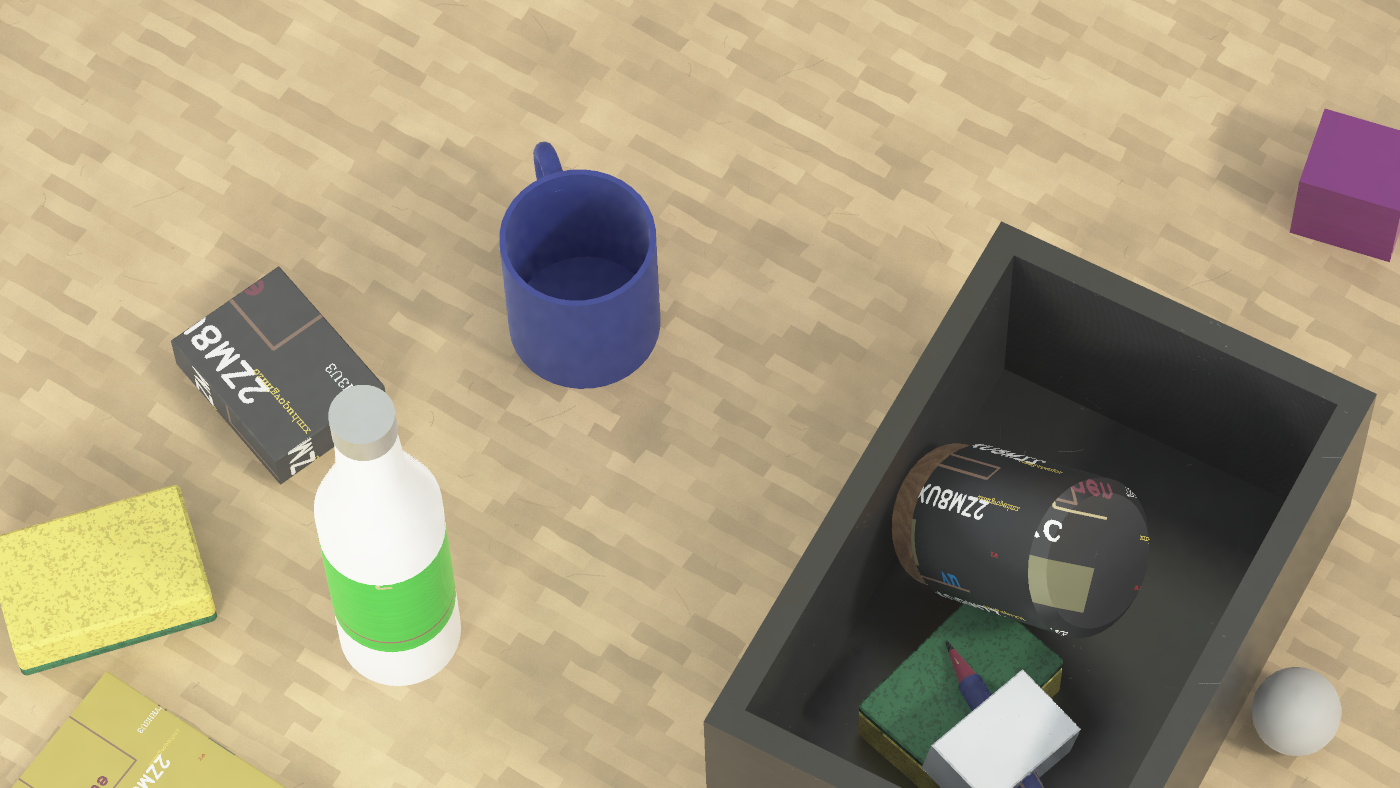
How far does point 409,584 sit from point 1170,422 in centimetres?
39.7

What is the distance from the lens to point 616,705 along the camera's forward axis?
2.27m

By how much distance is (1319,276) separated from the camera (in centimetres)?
237.8

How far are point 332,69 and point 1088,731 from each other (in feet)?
1.77

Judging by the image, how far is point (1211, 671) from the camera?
214.6 centimetres

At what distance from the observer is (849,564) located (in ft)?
7.26

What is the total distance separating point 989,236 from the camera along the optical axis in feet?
7.85

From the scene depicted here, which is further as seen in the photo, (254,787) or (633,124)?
(633,124)

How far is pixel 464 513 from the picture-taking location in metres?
2.33

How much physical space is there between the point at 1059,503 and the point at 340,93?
49.8 cm

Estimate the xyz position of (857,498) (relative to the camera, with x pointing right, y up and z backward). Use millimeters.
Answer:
(74, -49, -2191)

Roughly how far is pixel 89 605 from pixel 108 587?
0.01 metres

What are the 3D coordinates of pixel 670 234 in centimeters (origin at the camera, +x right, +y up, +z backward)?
(-1.5, 8.2, -239.7)

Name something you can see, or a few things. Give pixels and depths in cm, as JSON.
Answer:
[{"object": "box", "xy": [272, 371], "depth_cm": 233.4}]

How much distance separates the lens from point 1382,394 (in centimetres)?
234.6

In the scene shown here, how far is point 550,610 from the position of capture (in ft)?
7.54

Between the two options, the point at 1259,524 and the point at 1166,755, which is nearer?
the point at 1166,755
